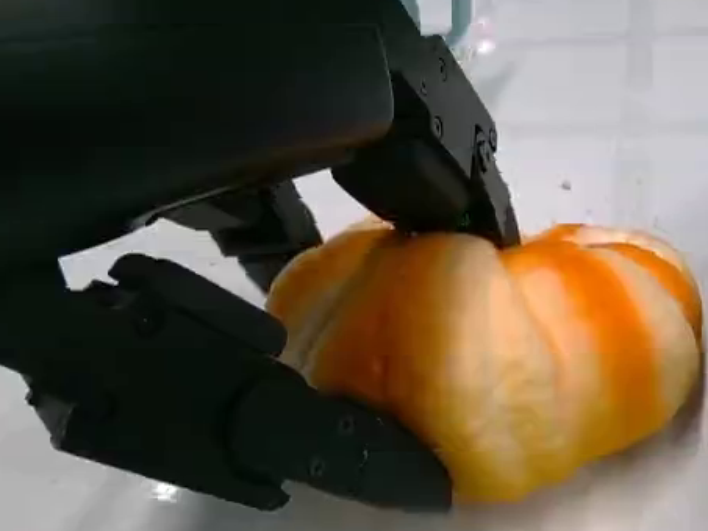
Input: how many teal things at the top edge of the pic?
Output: just one
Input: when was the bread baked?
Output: can't tell from the photo
Input: From where this photo was taken, how far away is the roll near x=521, y=347, in centimetres? Number only.
Output: 11.3
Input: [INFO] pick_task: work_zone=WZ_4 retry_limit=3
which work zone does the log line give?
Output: The log gives the work zone as WZ_4.
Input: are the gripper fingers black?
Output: Yes, the gripper fingers are black.
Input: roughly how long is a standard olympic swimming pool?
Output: An Olympic pool is 50 metres long.
